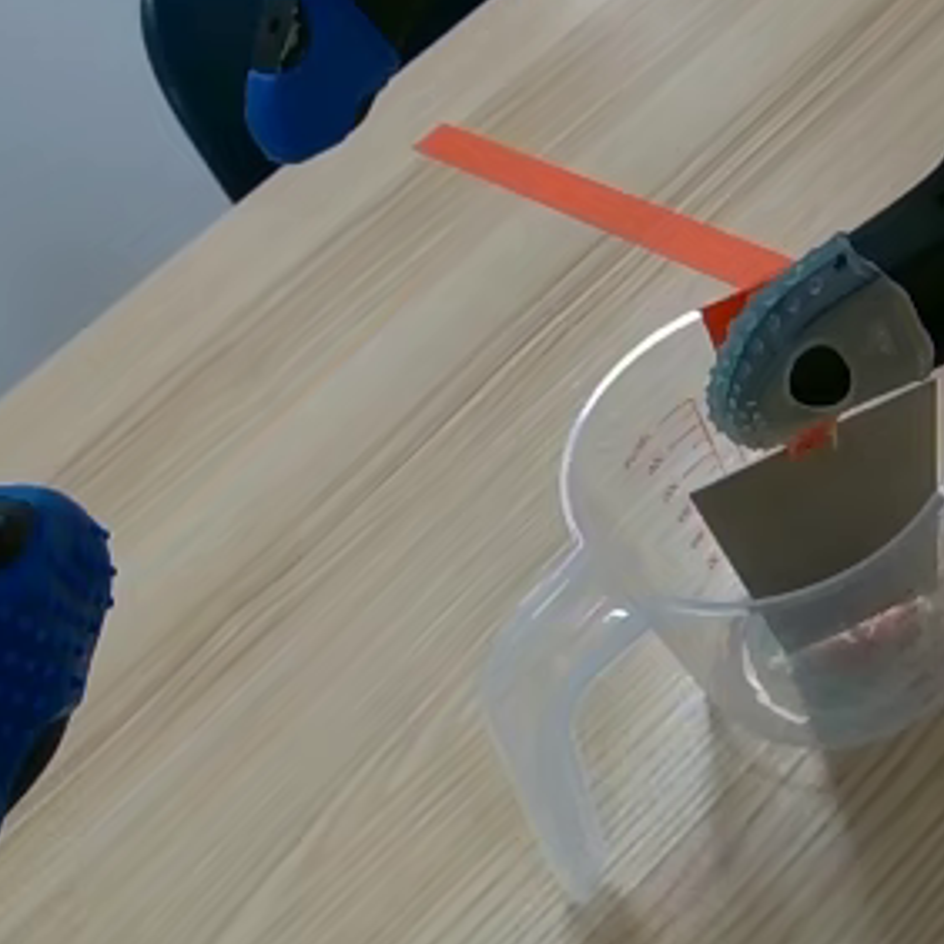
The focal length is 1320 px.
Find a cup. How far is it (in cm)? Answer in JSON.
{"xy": [845, 661], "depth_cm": 29.8}
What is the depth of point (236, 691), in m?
0.43
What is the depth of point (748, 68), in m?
0.54
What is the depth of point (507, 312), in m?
0.49
